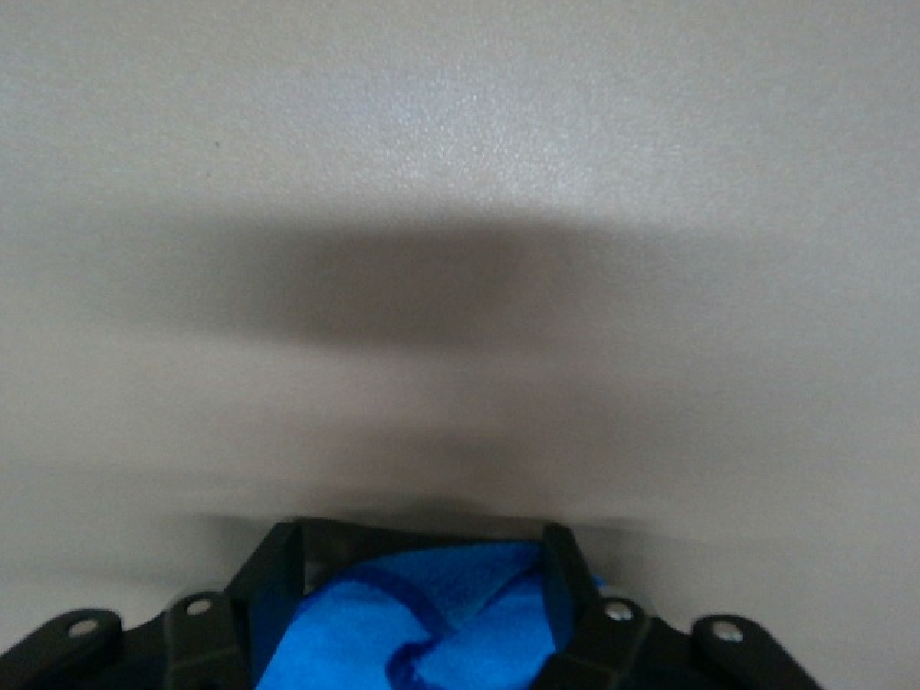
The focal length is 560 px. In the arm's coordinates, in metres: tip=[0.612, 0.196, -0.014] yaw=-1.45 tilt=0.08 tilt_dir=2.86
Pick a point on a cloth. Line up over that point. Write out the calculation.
Cloth: at (447, 633)
Going straight down, the gripper lands at: (426, 549)
Error right in the image ≈ 0.006 m
Error up in the image ≈ -0.015 m
Image right, in the arm's axes = (cos(yaw), sin(yaw)) = (cos(-1.45), sin(-1.45)) = (0.121, -0.993)
Image up, in the arm's axes = (-sin(yaw), cos(yaw)) = (0.993, 0.121)
Move = error right × image right + error up × image up = 0.006 × (0.121, -0.993) + (-0.015) × (0.993, 0.121) = (-0.014, -0.008) m
Goal = tip + move = (0.612, 0.196) + (-0.014, -0.008) = (0.598, 0.188) m
Length of the move = √((-0.014)² + (-0.008)²) = 0.016 m
Lined up already (within 0.02 m)? 0.016 < 0.02, so yes
